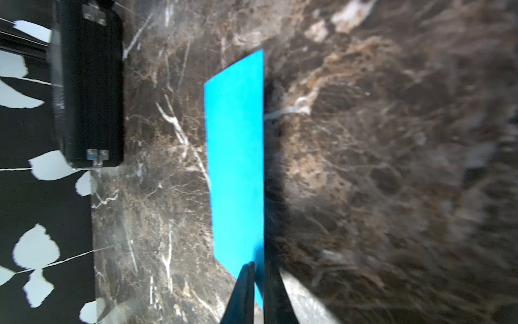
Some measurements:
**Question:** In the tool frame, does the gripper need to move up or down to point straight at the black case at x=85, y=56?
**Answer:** Up

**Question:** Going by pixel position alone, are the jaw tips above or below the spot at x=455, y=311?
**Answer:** Above

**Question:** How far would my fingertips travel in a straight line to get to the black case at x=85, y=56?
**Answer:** 31.8 centimetres

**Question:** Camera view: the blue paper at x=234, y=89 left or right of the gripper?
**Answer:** Left

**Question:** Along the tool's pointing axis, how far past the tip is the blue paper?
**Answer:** 5.2 centimetres

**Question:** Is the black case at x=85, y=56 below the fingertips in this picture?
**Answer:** No

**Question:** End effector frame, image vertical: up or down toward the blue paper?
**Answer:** Up

